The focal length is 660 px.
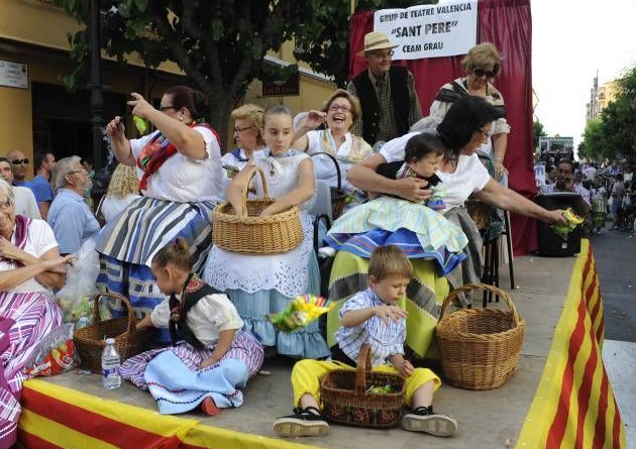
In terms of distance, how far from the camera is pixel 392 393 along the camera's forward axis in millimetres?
2879

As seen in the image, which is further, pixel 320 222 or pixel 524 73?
pixel 524 73

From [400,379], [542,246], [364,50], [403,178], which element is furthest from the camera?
[542,246]

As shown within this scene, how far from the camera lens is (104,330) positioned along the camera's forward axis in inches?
153

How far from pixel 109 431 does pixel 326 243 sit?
177 cm

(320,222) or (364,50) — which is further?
(364,50)

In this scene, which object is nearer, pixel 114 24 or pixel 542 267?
pixel 542 267

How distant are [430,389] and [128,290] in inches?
81.0

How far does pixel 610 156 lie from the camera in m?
65.8

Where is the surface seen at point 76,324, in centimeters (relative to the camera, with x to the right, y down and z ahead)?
(-144, 60, 388)

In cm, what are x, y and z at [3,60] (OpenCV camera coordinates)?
(-505, -264, 1044)

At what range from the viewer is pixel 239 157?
4.63 metres

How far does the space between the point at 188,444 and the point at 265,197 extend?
5.60 feet

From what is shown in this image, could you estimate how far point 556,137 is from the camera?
65119 mm

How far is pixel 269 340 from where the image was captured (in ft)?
12.4

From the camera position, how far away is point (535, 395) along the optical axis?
310cm

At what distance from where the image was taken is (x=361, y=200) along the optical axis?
15.6 feet

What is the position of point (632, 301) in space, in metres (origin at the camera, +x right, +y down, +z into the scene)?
(4.35, 1.06, 9.34)

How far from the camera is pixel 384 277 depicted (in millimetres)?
3048

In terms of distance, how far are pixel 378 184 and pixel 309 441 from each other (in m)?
1.64

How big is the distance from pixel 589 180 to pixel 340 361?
2018cm

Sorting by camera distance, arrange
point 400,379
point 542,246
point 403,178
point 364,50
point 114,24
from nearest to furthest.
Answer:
1. point 400,379
2. point 403,178
3. point 364,50
4. point 542,246
5. point 114,24

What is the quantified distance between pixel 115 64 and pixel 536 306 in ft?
34.1
